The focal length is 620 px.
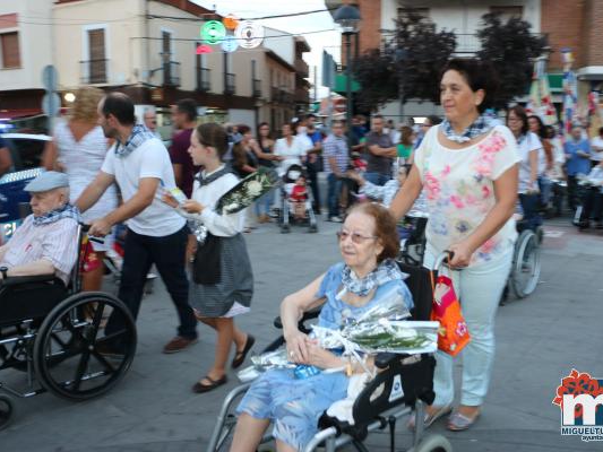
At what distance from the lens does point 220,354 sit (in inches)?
150

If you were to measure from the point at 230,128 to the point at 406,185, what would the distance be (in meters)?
8.00

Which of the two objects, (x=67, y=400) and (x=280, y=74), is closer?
(x=67, y=400)

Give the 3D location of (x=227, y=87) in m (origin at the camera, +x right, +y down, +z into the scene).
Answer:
(-4.04, -7.62, 34.00)

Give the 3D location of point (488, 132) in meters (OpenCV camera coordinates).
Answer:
(0.89, -0.44, 2.94)

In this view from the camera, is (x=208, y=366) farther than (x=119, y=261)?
No

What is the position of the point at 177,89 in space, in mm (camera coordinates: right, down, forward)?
(-5682, -6225, 28245)

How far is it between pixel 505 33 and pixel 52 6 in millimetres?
19339

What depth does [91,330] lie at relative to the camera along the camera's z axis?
3663mm

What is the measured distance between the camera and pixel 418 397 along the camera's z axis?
2536 millimetres

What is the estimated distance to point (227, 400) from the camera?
2.42 m

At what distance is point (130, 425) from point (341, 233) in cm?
170

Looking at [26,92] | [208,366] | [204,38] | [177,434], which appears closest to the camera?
[177,434]

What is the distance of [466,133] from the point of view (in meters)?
2.96

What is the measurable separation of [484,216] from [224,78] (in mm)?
32189

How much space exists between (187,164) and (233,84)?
29.9 metres

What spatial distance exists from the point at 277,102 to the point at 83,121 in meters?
39.9

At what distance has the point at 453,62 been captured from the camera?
9.72ft

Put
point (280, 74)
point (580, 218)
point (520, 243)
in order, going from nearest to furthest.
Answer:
point (520, 243), point (580, 218), point (280, 74)

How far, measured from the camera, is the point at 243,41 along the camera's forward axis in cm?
2240

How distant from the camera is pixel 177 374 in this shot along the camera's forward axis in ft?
13.4

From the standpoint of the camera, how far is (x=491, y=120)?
297cm
